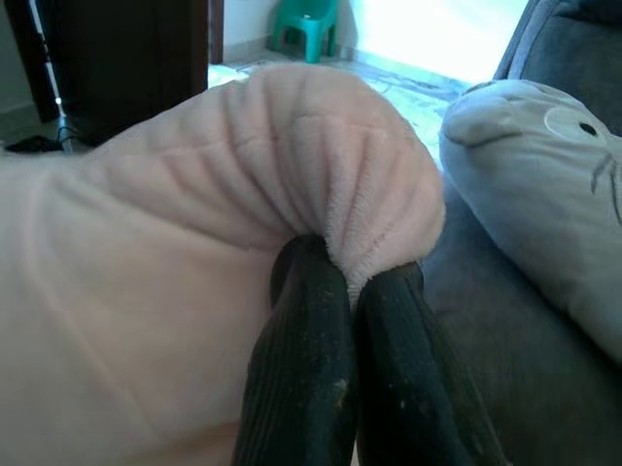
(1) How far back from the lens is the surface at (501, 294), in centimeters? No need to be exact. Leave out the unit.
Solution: 33
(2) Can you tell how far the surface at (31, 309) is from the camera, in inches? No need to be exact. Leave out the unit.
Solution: 4
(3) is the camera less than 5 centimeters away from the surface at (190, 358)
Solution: No.
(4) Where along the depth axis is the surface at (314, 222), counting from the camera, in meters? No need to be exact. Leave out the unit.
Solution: 0.09
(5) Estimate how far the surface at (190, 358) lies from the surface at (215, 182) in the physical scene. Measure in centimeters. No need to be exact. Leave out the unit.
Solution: 5
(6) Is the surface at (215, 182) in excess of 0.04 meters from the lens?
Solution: Yes.
